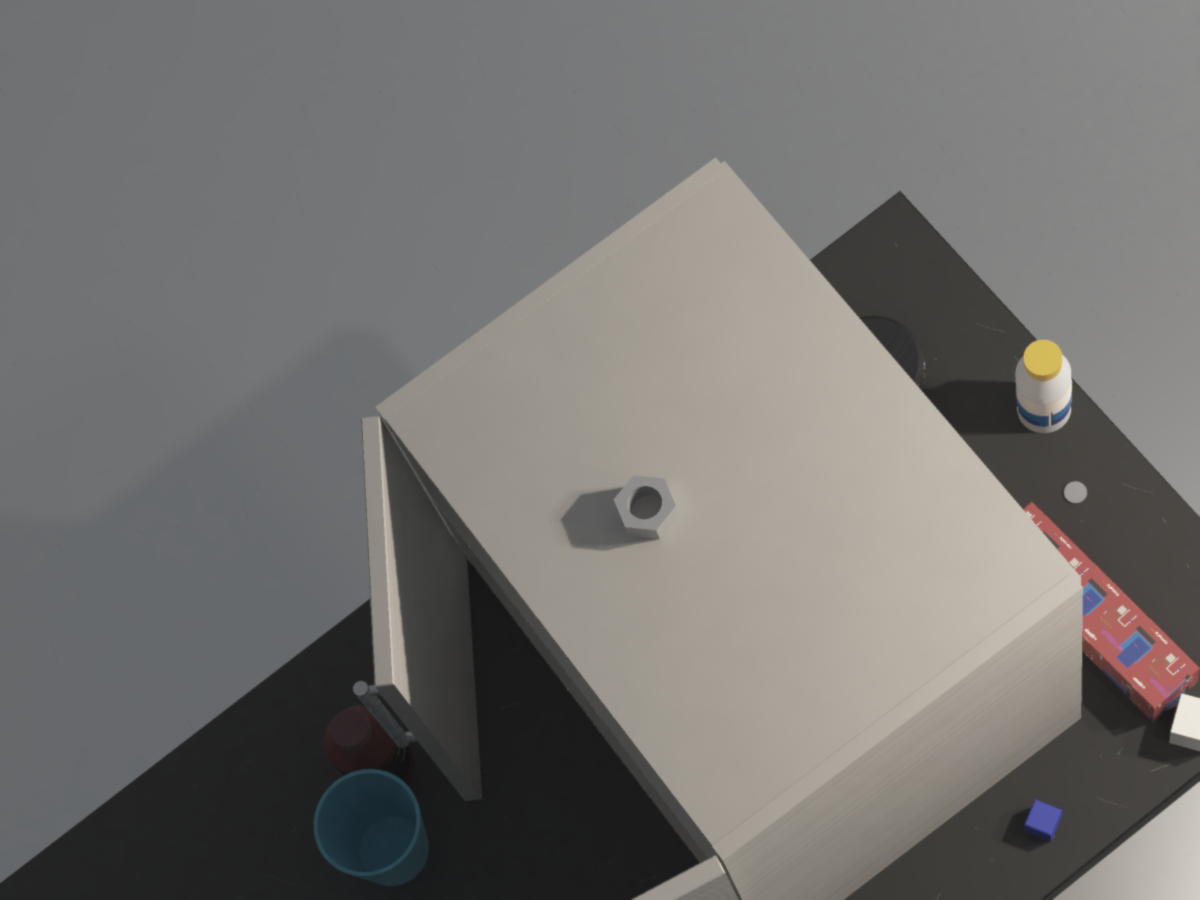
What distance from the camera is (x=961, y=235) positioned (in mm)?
3325

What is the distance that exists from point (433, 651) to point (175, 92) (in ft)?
4.486

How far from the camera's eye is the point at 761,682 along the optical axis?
2.115 m

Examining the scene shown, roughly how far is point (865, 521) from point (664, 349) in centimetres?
19.6

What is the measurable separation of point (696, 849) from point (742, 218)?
521 millimetres

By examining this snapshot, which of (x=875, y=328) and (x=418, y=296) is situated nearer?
(x=875, y=328)

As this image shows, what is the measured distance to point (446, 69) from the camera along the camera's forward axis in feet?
11.428

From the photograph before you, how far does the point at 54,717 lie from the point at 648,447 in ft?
4.246

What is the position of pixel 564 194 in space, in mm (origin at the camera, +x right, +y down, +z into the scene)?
(-39, -283, 3409)

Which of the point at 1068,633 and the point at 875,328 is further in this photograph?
the point at 875,328

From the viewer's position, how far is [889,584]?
212.6 centimetres

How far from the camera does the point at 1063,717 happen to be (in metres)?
2.389

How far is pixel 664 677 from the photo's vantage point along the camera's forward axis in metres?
2.126

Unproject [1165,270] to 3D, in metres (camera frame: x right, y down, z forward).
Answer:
(0.603, -0.191, 3.278)

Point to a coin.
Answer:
(1075, 492)

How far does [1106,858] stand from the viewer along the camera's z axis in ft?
10.088

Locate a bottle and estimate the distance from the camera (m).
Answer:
(365, 745), 2.400 m

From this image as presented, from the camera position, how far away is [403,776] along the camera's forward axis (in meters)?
2.474
